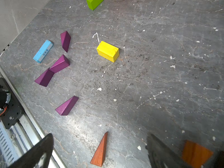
[INFO] jaw alignment to the orange wedge at (100, 151): Left by 5 millimetres, then down by 119 millimetres
[INFO] the orange wedge at (100, 151) camera distance: 198 millimetres
